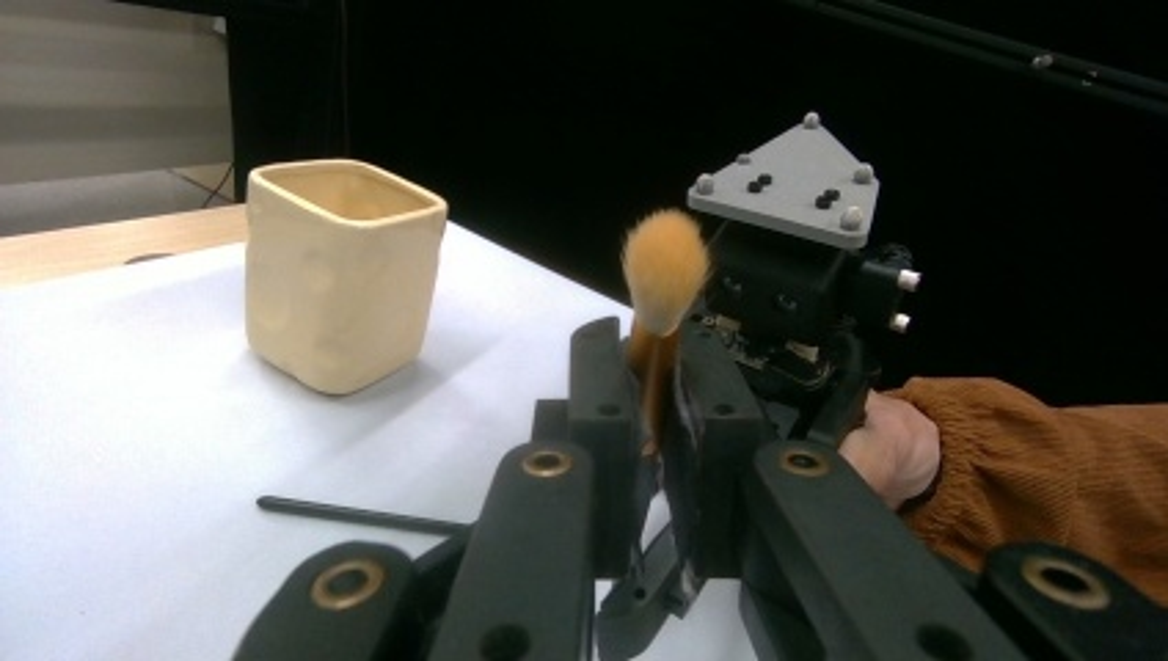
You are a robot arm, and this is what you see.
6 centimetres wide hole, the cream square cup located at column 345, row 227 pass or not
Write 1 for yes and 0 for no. 0
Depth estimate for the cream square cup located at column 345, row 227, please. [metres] approximately 0.284 metres
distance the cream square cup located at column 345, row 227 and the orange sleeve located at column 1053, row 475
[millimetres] approximately 343 millimetres
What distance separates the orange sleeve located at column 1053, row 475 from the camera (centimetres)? approximately 26.3 centimetres
